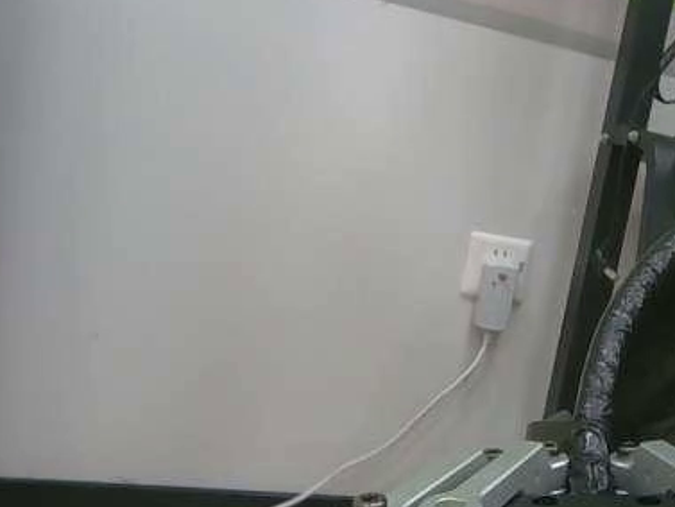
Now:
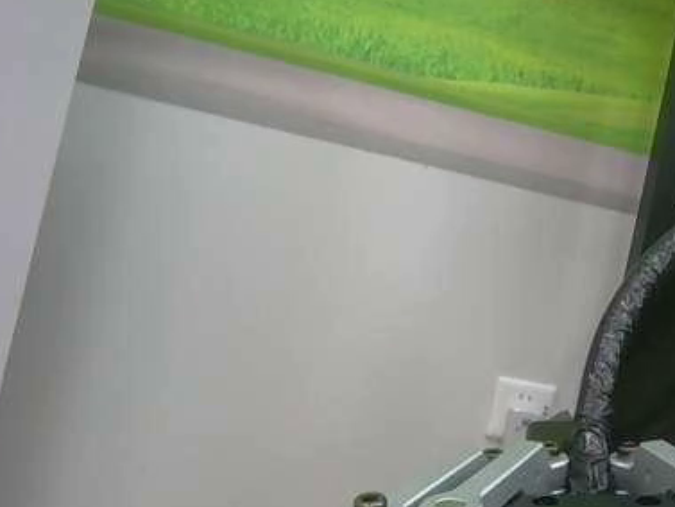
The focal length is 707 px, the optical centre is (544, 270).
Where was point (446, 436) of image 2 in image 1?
[419, 294]
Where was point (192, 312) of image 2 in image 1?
[135, 165]
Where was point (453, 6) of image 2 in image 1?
out of view
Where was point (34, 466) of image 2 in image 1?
out of view
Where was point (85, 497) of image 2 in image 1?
[36, 364]
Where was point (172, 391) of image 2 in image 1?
[121, 251]
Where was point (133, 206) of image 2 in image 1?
[54, 44]
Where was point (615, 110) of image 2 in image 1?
out of view
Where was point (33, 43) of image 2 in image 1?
out of view
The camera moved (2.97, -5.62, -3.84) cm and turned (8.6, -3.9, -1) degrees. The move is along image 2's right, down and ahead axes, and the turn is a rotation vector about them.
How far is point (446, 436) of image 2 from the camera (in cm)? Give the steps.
In image 1: (419, 294)
Lens distortion: small
With the camera's turn undone = (419, 294) rotated by (-8.6, 3.9, 1) degrees = (465, 399)
Parallax in y = 399 - 436 = -37 px
Pixels from centre = 399 - 270 = 129 px
Depth = (focal length × move down - pixels from centre × move ahead) / parallax = (707 × (-5.62) - 129 × (-3.84)) / (-37) = (-3973.34 - (-495.36)) / (-37) = -3477.98 / (-37) = 94.0 cm
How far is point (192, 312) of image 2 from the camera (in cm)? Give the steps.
In image 1: (135, 165)
Lens distortion: small
With the camera's turn undone = (135, 165) rotated by (-8.6, 3.9, 1) degrees = (202, 267)
Parallax in y = 267 - 312 = -45 px
Pixels from centre = 267 - 270 = -3 px
Depth = (focal length × move down - pixels from centre × move ahead) / parallax = (707 × (-5.62) - (-3) × (-3.84)) / (-45) = (-3973.34 - 11.52) / (-45) = -3984.86 / (-45) = 88.6 cm
